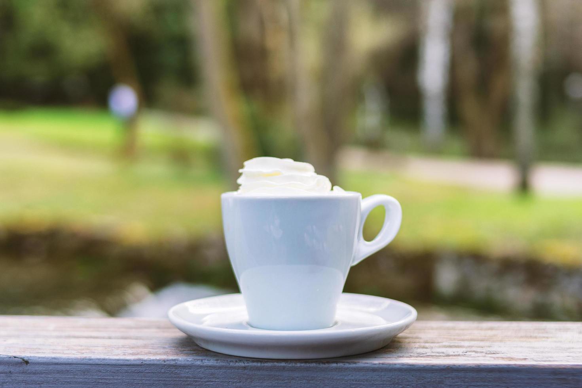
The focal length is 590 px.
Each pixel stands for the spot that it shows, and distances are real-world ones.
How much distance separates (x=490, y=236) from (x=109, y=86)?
6013mm

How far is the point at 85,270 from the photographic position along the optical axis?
4844 millimetres

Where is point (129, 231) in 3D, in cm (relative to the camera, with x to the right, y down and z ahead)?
(-150, 35, 545)

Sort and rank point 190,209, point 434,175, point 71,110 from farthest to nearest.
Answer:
point 71,110 > point 434,175 > point 190,209

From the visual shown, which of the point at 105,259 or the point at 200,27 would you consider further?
the point at 105,259

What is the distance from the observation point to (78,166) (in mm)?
7266

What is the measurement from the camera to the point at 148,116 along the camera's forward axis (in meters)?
8.38

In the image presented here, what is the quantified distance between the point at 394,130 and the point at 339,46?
4.92 metres

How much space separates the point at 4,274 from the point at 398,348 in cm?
497

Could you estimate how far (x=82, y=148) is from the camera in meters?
7.77

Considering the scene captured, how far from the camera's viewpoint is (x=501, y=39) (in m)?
7.43

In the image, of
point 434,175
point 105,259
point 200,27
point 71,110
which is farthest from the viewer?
point 71,110

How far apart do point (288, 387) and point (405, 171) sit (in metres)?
7.20

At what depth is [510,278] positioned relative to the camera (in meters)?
4.33

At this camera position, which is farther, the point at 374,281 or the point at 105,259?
the point at 105,259

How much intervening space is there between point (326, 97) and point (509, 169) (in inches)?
149

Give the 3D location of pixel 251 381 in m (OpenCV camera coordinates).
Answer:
(-0.03, 0.14, 0.45)

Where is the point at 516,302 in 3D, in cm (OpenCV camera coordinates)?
(153, 74, 400)

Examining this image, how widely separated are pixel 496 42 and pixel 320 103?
3922mm

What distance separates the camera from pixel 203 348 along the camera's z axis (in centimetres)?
51

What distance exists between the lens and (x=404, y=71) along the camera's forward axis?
28.9 feet

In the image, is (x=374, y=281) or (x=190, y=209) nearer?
(x=374, y=281)

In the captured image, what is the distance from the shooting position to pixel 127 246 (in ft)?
16.9
